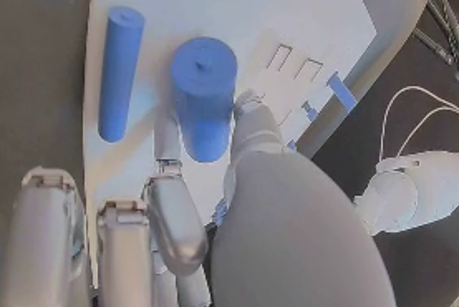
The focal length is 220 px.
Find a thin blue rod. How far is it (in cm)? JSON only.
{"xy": [120, 72], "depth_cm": 7.9}
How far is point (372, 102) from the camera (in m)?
0.642
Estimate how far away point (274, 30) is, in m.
0.139
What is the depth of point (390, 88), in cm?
58.5
